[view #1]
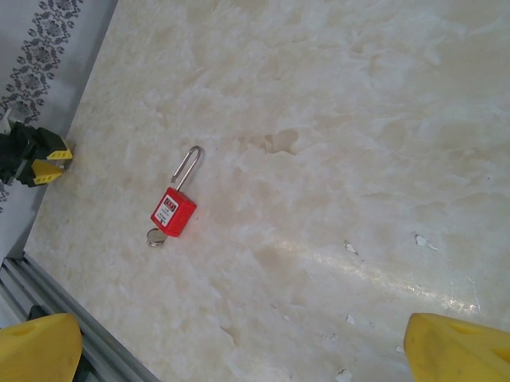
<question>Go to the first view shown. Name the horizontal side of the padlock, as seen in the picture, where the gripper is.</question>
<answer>right</answer>
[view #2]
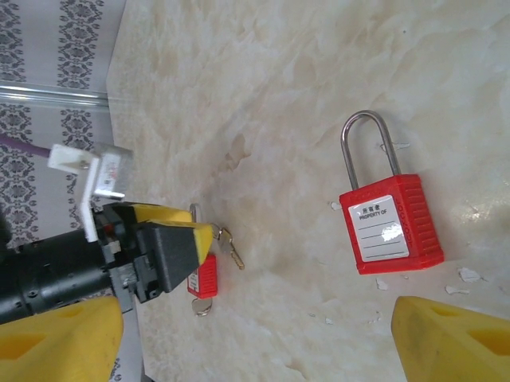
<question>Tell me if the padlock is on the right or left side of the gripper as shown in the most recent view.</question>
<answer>right</answer>
